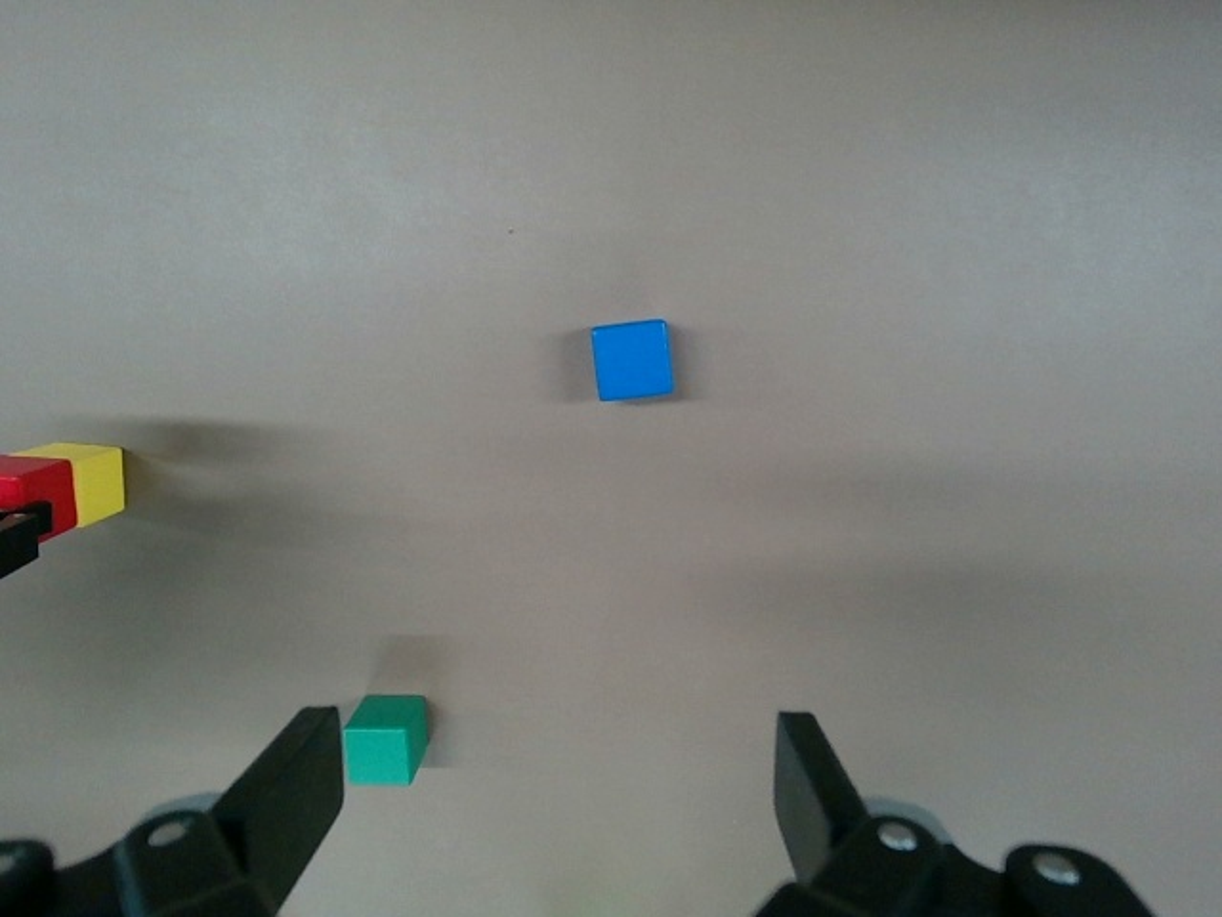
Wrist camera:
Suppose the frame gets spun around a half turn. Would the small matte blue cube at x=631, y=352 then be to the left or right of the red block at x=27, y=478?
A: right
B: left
B
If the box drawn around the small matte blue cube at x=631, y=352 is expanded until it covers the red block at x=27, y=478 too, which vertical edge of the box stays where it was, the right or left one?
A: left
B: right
B
